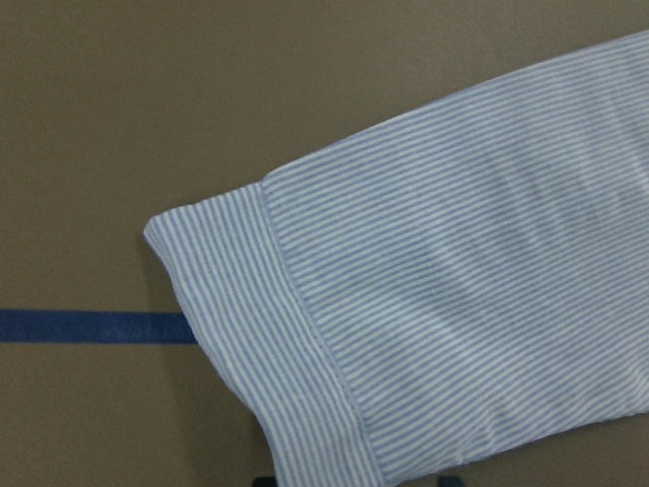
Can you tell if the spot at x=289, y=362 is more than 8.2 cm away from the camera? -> yes
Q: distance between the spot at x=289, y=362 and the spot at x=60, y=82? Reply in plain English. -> It comes to 11.3 cm.
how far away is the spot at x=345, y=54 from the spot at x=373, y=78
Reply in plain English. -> Roughly 1.3 cm in a straight line.
